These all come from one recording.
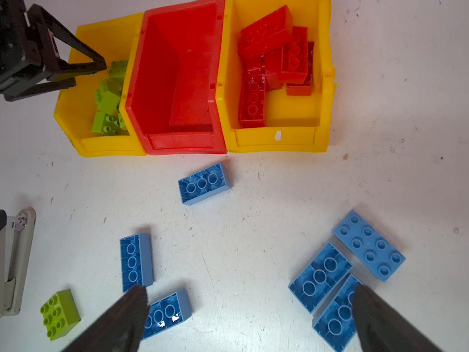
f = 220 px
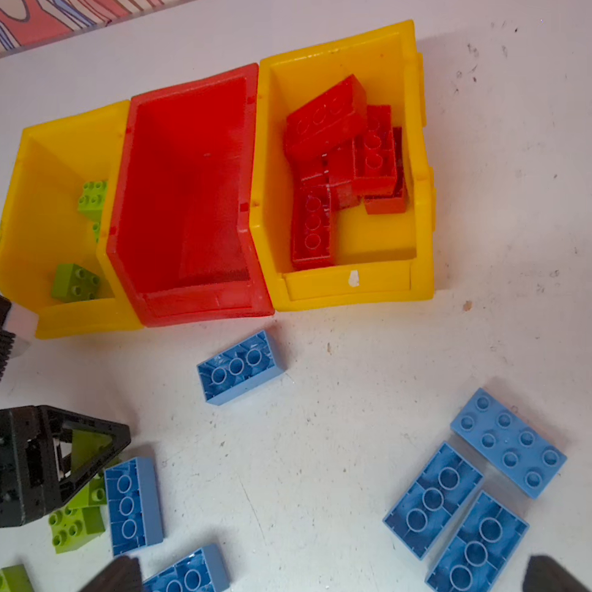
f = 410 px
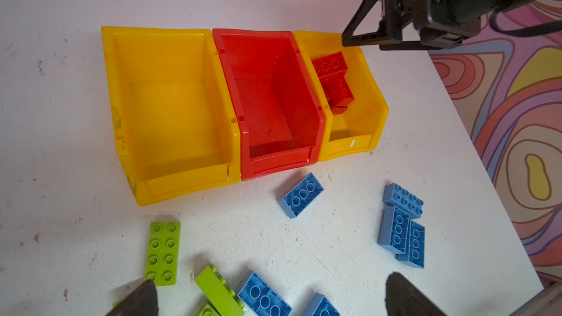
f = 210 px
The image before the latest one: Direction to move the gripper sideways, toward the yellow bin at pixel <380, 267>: right.
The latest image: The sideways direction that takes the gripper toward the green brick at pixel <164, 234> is left.
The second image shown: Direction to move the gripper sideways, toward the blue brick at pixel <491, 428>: right.
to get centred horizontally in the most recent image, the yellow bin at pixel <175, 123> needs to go right.
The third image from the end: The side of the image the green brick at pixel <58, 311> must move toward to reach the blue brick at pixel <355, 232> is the right.
